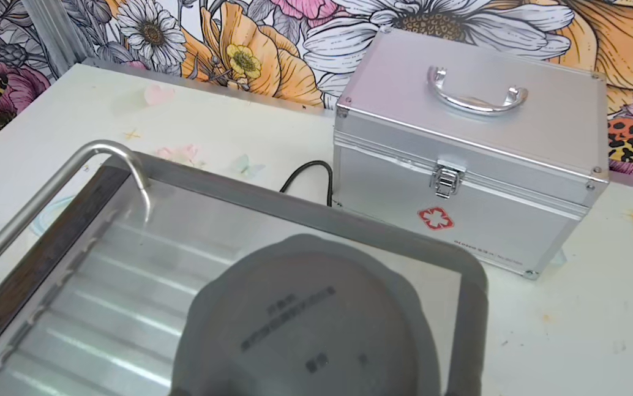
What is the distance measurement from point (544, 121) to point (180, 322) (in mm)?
381

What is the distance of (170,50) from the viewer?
69.1cm

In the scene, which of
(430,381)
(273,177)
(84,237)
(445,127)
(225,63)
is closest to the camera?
(430,381)

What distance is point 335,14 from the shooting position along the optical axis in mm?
559

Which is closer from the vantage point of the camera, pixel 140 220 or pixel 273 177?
pixel 140 220

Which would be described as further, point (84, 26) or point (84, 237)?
point (84, 26)

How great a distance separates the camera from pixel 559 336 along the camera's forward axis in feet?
1.446

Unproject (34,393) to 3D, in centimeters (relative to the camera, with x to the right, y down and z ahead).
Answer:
(-10.6, 6.8, 15.8)

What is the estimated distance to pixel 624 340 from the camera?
438 millimetres

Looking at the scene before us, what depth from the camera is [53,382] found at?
0.159m

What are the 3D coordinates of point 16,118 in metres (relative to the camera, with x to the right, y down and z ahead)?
(-0.474, -0.118, 0.643)

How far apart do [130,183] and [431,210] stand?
1.131 feet

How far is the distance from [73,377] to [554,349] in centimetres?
44.3

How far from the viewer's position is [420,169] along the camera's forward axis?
1.423ft

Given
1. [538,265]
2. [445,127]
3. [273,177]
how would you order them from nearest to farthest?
[445,127]
[538,265]
[273,177]

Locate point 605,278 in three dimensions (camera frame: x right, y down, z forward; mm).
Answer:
(333, 85, 478)

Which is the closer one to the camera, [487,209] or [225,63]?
[487,209]

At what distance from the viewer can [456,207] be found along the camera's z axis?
0.451 metres

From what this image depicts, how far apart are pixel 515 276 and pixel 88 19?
2.494ft

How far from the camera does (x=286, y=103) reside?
66.9 centimetres

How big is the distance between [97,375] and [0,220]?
502mm

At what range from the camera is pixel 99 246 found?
192 millimetres

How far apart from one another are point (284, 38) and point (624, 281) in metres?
0.525
